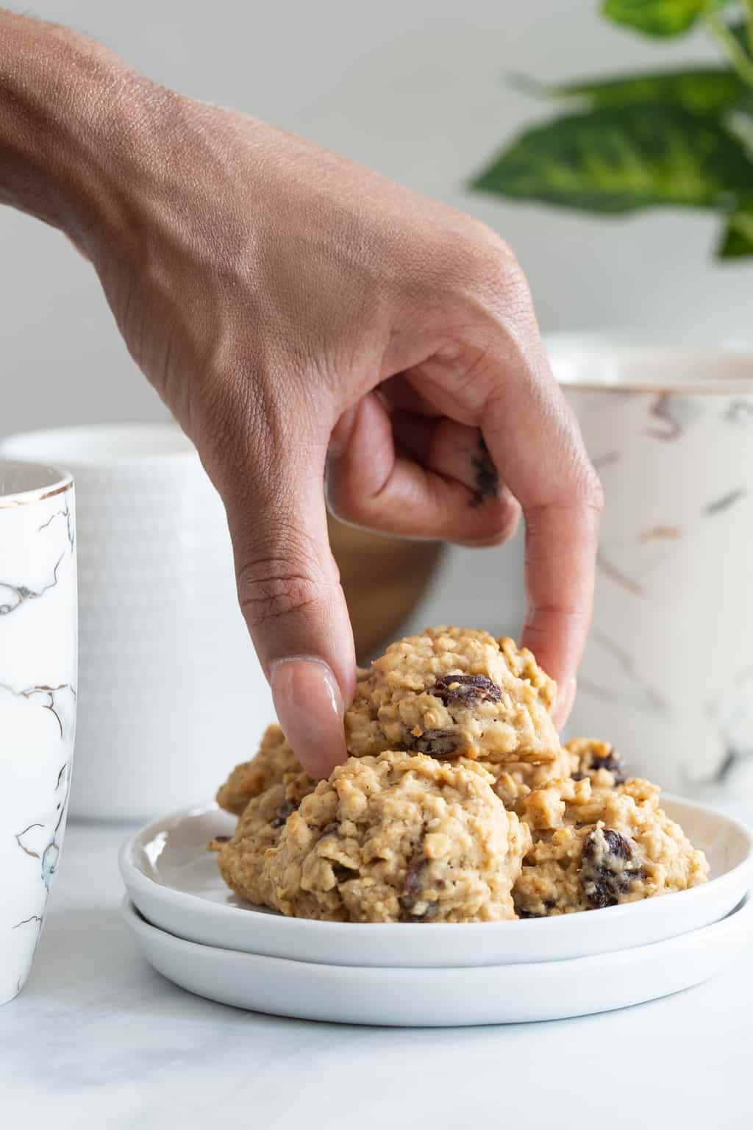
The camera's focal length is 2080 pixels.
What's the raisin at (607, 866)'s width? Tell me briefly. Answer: 0.012 m or so.
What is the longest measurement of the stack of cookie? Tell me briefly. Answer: Around 0.097 m long.
